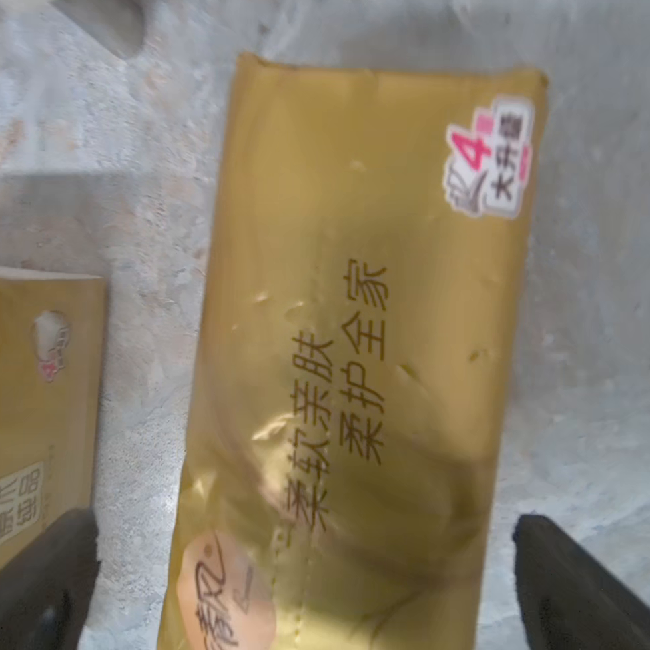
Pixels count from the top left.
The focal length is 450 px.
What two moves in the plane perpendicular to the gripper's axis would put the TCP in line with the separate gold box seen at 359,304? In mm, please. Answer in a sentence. To line the gripper up with the separate gold box seen at 359,304 in its own frame, it should move 12 mm right and 35 mm up.
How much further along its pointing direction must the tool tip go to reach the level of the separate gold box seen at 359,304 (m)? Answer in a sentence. The approach depth from the fingertips to the separate gold box seen at 359,304 is about 0.028 m.
